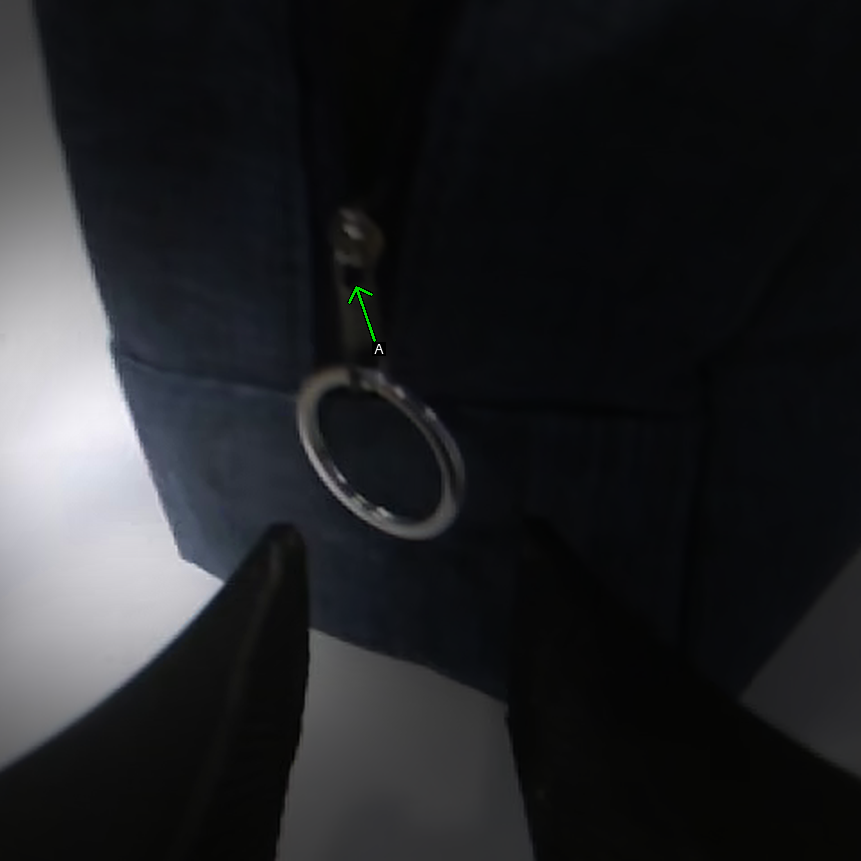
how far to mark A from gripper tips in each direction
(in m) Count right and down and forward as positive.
(-0.006, -0.037, +0.015)
